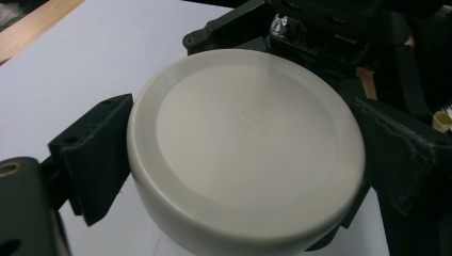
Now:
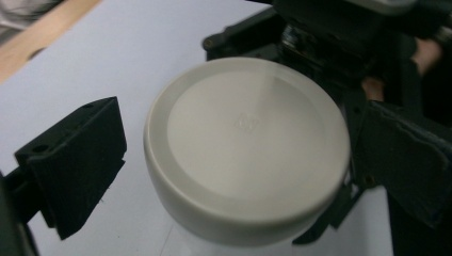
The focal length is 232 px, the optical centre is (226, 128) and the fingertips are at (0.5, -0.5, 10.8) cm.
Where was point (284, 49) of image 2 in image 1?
[272, 41]
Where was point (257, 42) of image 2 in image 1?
[240, 38]
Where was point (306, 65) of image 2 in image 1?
[297, 57]
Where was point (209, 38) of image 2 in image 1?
[190, 35]
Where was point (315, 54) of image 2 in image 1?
[306, 44]
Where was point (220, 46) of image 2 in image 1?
[202, 43]
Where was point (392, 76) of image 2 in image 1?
[385, 63]
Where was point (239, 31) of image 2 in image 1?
[222, 25]
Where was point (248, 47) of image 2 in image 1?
[232, 43]
